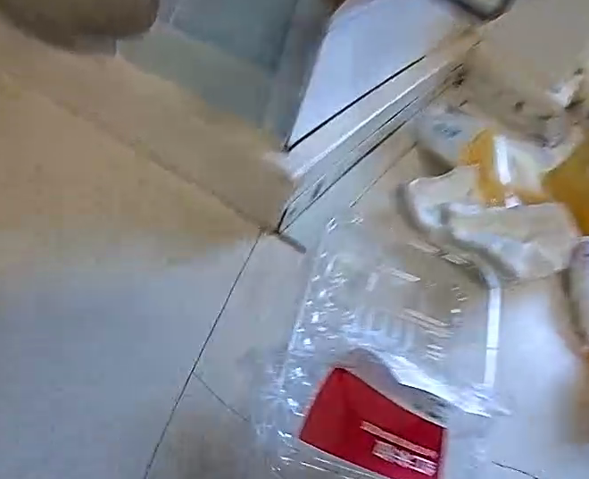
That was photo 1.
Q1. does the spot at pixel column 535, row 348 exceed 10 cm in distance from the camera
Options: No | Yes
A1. Yes

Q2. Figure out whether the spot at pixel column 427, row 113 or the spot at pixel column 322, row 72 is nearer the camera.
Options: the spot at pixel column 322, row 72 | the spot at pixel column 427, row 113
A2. the spot at pixel column 322, row 72

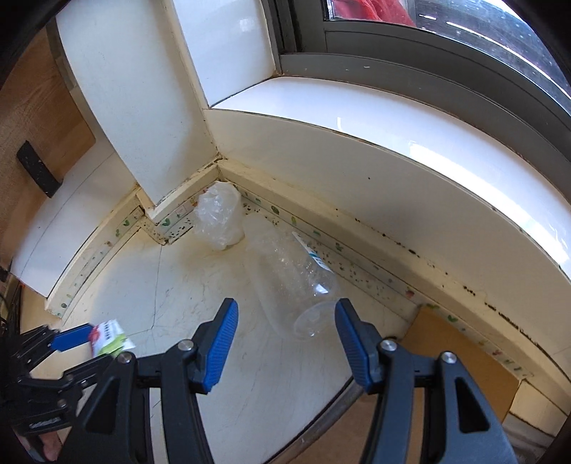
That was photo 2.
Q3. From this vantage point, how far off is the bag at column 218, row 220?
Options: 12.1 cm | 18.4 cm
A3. 18.4 cm

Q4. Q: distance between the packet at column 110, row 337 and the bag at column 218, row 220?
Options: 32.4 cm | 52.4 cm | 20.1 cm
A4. 20.1 cm

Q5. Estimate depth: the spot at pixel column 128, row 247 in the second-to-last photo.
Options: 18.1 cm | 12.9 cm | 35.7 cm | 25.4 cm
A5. 25.4 cm

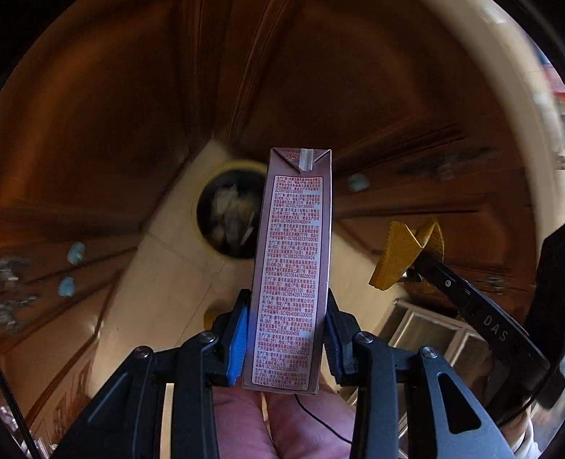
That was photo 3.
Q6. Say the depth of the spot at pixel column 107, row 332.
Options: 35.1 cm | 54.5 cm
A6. 54.5 cm

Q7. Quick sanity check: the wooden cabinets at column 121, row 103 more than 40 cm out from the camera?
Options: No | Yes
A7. No

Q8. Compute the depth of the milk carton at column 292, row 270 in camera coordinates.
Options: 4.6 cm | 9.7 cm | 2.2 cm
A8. 9.7 cm

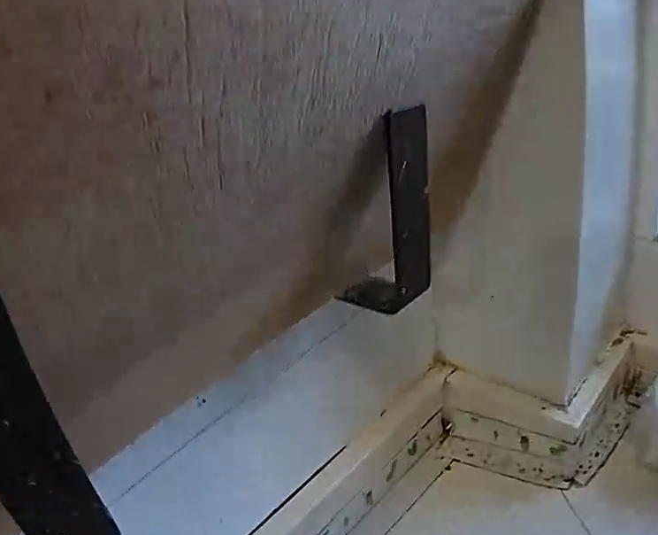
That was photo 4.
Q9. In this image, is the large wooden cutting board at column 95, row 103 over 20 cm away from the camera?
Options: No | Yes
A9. No

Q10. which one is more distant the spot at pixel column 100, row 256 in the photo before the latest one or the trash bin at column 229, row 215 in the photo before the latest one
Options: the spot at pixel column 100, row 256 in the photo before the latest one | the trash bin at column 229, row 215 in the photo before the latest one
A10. the trash bin at column 229, row 215 in the photo before the latest one

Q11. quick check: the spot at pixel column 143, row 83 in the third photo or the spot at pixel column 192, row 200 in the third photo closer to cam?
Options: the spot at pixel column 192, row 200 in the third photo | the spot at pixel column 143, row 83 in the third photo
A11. the spot at pixel column 143, row 83 in the third photo

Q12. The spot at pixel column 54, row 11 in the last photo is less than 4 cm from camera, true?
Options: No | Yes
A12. No

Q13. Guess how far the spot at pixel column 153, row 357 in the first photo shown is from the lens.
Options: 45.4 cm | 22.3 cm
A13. 22.3 cm

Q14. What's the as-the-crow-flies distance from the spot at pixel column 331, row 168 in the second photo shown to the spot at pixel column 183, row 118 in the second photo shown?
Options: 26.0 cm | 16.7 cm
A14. 16.7 cm

